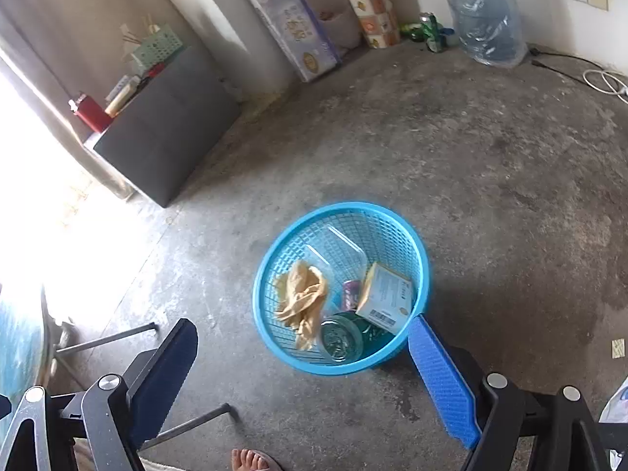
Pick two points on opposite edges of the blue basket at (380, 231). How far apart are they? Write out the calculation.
Physical span ≈ 24.9 cm
Edge pixels: (298, 369), (383, 207)
Span in the image = √((383 - 298)² + (369 - 207)²) = 183 px
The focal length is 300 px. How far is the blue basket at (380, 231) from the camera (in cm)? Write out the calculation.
Depth = focal length × physical span / span in the image = 300 × 24.9 / 183 = 40.8 cm
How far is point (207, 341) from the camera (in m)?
0.72
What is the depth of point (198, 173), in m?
1.15
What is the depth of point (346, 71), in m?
1.08
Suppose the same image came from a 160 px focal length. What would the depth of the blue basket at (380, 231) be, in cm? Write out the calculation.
Depth = focal length × physical span / span in the image = 160 × 24.9 / 183 = 21.8 cm
